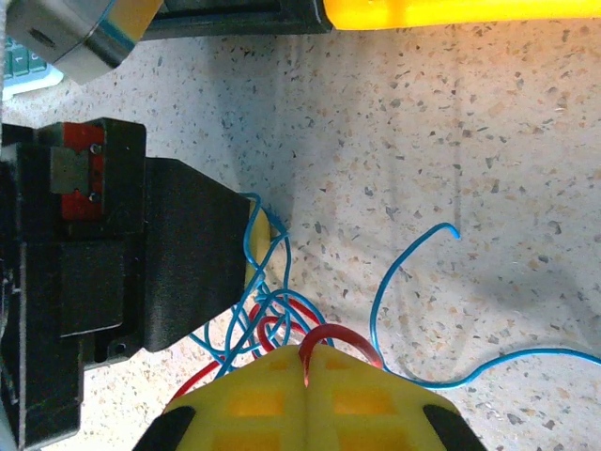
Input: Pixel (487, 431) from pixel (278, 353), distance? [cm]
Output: 9.1
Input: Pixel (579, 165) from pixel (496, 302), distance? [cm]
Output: 5.0
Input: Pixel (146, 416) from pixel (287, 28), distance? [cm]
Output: 21.9
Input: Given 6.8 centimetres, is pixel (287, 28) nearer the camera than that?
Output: No
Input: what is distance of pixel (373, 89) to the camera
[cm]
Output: 14.4
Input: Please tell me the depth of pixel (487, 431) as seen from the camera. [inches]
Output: 5.0
